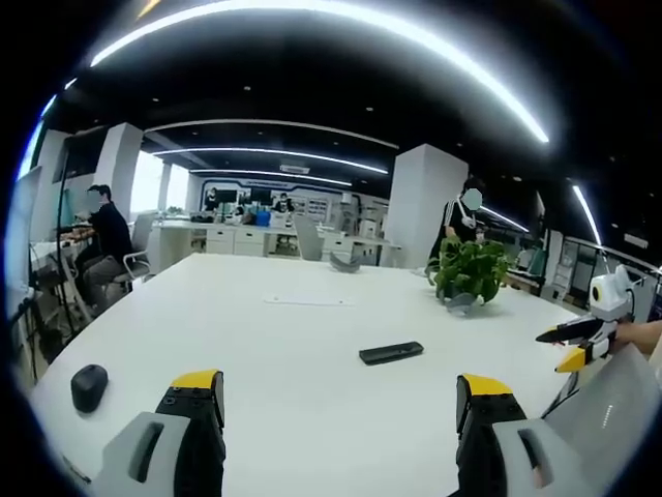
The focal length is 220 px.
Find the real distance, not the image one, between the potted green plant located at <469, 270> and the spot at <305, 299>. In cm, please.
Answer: Best guess: 60.7 cm.
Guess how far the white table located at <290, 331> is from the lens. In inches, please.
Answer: Depth: 17.8 in.
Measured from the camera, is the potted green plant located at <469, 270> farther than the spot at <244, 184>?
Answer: No
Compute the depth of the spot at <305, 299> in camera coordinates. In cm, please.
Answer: The spot at <305, 299> sits about 64.6 cm away.
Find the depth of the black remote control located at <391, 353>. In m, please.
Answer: The black remote control located at <391, 353> sits about 0.406 m away.
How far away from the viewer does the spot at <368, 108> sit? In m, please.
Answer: The spot at <368, 108> sits about 2.310 m away.
